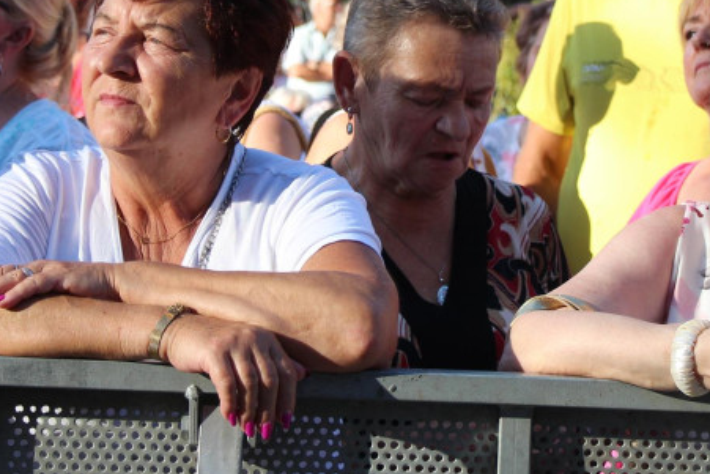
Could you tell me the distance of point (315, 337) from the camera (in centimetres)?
495

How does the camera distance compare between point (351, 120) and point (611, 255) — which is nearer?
point (611, 255)

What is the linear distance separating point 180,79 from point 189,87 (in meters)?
0.03

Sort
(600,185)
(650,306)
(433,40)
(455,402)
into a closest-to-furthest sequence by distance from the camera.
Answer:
(455,402) → (650,306) → (433,40) → (600,185)

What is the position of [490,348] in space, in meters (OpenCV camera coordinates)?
(0.27, 0.23, 6.48)

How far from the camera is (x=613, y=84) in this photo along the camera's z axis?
9.04 meters

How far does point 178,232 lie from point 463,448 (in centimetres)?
128

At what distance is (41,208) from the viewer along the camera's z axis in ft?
18.8

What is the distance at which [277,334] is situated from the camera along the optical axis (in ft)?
16.3

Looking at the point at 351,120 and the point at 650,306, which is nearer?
the point at 650,306

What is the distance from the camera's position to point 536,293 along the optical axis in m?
7.01

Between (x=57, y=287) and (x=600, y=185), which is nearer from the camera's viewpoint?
(x=57, y=287)

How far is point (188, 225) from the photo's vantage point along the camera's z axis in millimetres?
5799

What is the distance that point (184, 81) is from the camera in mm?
5734

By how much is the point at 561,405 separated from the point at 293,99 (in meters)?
9.60

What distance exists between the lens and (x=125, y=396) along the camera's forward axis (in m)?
4.67

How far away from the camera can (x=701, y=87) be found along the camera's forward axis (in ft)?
25.4

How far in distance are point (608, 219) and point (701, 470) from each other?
13.5ft

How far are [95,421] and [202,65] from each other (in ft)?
4.14

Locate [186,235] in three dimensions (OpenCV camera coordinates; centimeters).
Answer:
(-30, 0, 577)

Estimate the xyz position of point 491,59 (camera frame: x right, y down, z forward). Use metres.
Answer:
(0.30, -0.39, 7.09)

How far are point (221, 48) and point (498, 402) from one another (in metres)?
1.50

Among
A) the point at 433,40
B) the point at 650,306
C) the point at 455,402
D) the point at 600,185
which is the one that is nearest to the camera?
the point at 455,402
